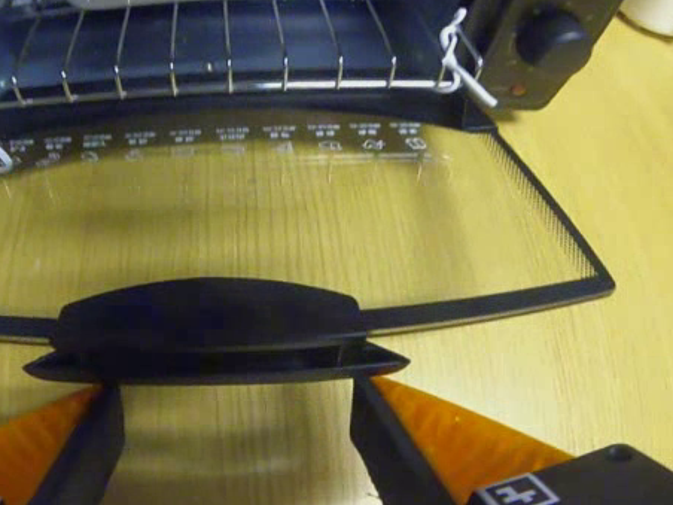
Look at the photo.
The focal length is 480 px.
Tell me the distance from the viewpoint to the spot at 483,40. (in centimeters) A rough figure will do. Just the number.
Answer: 20
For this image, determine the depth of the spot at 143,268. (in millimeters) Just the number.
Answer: 193
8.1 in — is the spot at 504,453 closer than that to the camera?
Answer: Yes.
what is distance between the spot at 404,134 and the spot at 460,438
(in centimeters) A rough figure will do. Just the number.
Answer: 18
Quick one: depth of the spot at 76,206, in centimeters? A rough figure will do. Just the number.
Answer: 20
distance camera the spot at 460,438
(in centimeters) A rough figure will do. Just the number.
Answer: 11
